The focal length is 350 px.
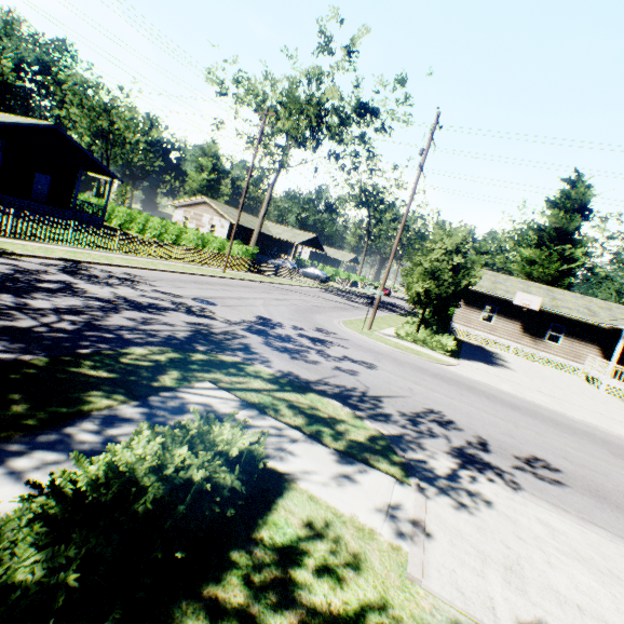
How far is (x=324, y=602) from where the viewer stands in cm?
336

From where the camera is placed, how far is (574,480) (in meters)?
7.71

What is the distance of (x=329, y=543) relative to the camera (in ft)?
13.3

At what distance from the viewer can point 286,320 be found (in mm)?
15687

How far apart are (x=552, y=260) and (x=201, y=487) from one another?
43675 millimetres

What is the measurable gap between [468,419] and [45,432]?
9.42 meters

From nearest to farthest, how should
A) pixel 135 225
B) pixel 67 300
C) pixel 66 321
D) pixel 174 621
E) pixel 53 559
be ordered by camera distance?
1. pixel 53 559
2. pixel 174 621
3. pixel 66 321
4. pixel 67 300
5. pixel 135 225

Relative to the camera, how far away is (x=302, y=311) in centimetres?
1936

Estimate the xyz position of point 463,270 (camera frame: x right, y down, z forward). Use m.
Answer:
(7.67, -2.11, 17.29)

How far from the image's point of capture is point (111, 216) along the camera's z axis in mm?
38319

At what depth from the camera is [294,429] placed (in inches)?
242

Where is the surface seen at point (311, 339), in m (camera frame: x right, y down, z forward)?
(-0.01, 1.05, 13.44)

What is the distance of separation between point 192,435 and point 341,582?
2158 millimetres

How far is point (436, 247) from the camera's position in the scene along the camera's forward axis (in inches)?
707

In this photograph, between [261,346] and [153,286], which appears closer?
[261,346]

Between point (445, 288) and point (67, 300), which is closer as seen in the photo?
point (67, 300)

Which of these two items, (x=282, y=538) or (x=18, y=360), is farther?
(x=18, y=360)

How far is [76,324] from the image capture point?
26.6 feet

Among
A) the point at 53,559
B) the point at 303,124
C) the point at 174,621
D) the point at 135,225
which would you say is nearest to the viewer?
the point at 53,559

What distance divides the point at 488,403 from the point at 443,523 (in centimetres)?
822

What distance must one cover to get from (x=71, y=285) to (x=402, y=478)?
11157 mm

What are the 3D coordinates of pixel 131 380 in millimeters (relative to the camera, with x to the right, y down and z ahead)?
(-3160, 1193, 6135)

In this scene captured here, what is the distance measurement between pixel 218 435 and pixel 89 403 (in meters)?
2.43
